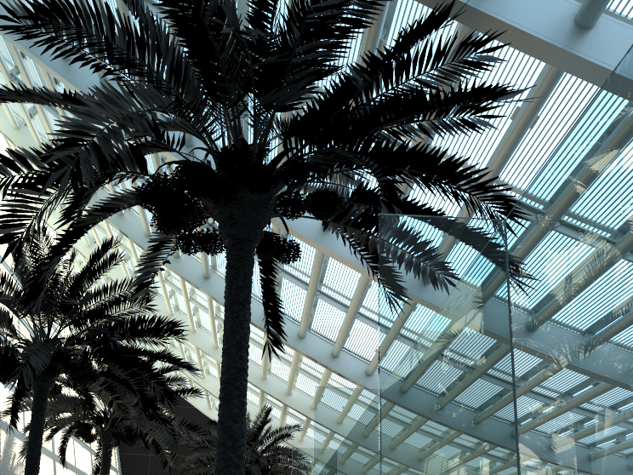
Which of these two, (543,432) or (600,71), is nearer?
(543,432)

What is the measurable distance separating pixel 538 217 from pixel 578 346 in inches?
23.4

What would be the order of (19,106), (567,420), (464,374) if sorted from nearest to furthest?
(567,420) → (464,374) → (19,106)

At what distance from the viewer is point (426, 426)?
267 cm

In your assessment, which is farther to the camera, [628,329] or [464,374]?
[464,374]

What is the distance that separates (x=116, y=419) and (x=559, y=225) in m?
16.0

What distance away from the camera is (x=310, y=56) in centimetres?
612

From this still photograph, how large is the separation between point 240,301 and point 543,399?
414cm

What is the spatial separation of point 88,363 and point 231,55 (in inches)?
277

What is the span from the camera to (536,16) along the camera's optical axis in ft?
23.8

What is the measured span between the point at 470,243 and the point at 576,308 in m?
0.75

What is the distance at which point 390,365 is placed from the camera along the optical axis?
276cm

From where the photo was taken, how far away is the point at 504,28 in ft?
23.8

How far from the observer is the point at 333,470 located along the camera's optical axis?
17.4ft

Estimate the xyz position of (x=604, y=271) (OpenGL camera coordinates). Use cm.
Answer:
(81, -10, -215)

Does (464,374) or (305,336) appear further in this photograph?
(305,336)

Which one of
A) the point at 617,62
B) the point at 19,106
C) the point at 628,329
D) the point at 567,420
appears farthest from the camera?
the point at 19,106

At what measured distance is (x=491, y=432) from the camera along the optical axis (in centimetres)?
268

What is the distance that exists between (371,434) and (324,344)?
1300 centimetres

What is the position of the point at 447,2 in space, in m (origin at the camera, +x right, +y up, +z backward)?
(1.18, 2.12, -7.34)

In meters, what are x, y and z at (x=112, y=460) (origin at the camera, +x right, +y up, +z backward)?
(-9.29, -10.11, -32.30)

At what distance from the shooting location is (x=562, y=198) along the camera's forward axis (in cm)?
250

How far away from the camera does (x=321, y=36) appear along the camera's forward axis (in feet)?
19.6
